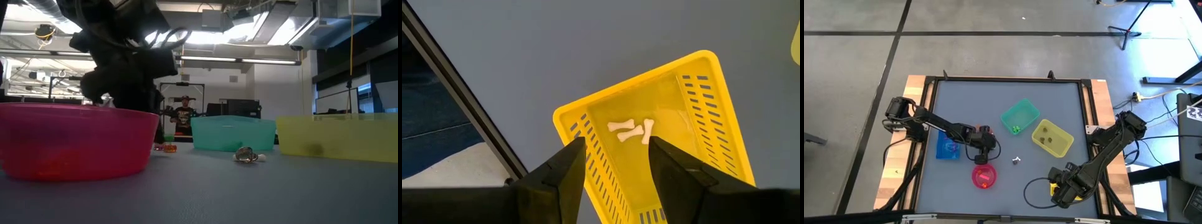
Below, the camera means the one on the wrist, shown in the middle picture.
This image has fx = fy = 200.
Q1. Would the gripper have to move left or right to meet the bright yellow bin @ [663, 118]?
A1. Right, I think.

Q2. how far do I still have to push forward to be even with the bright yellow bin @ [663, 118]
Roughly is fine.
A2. That'd be 0.08m.

